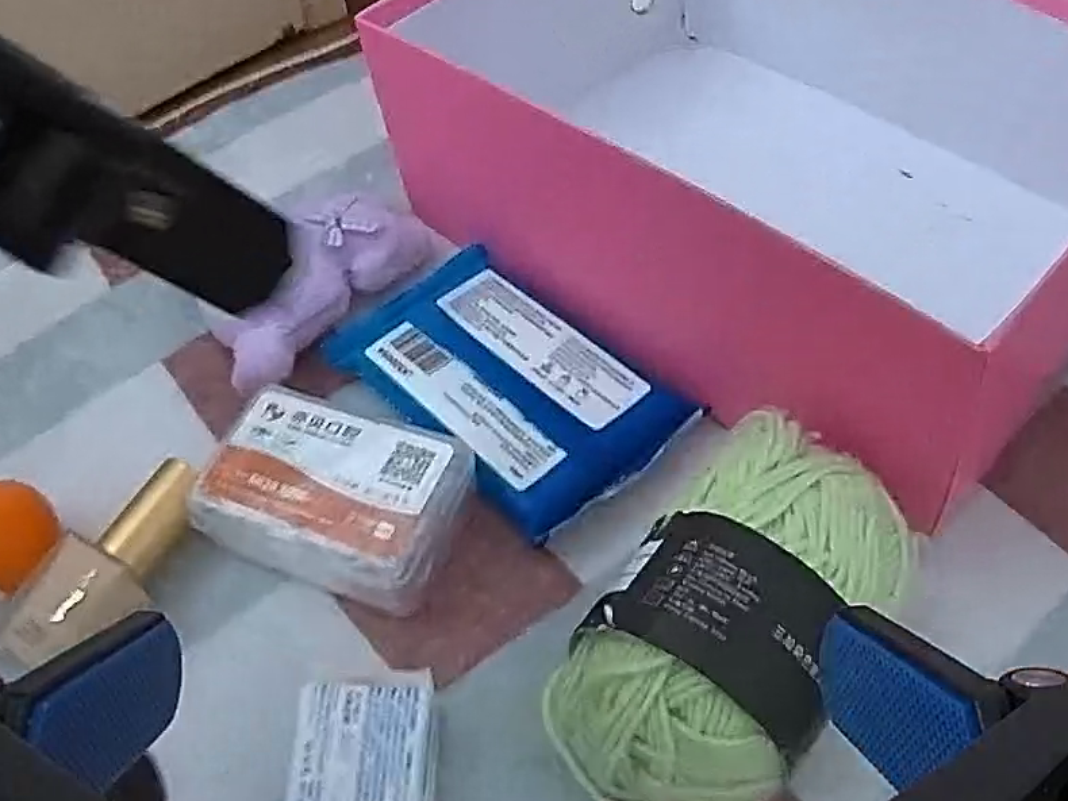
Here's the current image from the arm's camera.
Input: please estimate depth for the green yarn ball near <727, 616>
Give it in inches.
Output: About 10.1 inches
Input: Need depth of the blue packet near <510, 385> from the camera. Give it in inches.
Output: About 14.7 inches
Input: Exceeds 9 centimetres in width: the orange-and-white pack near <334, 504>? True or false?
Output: False
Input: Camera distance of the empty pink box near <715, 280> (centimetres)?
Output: About 31.4 centimetres
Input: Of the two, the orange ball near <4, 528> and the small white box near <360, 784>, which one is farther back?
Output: The orange ball
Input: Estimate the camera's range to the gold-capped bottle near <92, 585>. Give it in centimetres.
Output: About 32.0 centimetres
